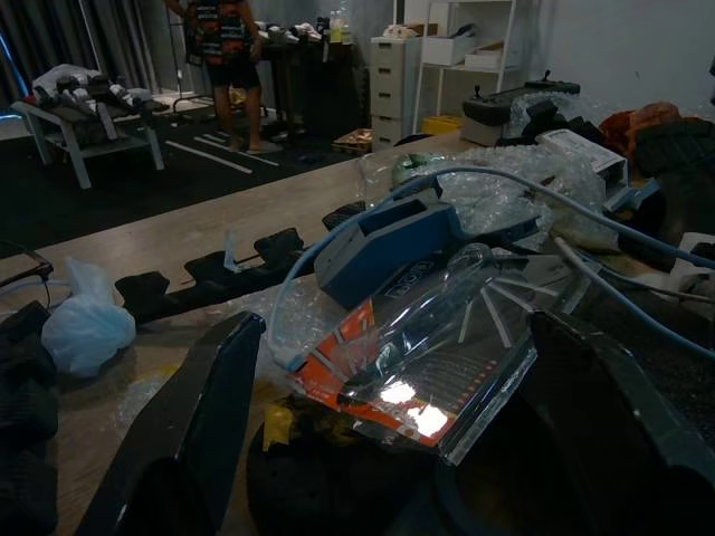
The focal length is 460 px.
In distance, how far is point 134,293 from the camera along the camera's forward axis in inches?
13.74

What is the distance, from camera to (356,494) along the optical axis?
0.195m

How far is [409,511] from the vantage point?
0.205 meters

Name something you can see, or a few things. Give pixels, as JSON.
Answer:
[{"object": "pale wall", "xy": [626, 50]}]

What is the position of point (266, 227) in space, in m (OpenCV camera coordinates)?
(-0.109, -0.040, 0.527)

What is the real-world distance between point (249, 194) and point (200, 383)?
574 mm

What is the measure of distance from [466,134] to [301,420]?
74.7cm

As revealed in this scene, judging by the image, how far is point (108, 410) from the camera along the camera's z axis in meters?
0.271

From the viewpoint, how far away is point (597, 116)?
68.3cm

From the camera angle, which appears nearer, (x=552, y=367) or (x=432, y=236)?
(x=552, y=367)

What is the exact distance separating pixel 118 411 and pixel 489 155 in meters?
0.420

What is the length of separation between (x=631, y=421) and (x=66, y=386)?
0.328 metres

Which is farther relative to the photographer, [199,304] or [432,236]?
[199,304]

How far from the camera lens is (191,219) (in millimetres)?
547

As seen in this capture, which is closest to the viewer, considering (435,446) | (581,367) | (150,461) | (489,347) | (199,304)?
(150,461)

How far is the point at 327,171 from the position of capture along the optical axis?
2.340 ft

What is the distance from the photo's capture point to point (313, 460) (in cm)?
20.7

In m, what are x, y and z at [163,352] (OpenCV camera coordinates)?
(-0.138, 0.064, 0.318)
